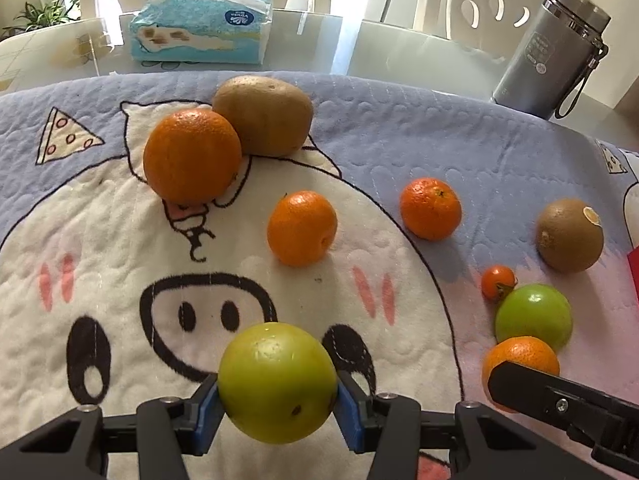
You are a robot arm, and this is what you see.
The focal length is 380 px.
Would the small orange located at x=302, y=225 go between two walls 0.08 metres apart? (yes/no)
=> Yes.
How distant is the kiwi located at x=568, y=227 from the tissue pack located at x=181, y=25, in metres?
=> Roughly 0.367 metres.
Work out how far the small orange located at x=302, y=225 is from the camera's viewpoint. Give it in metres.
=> About 0.189 metres from the camera.
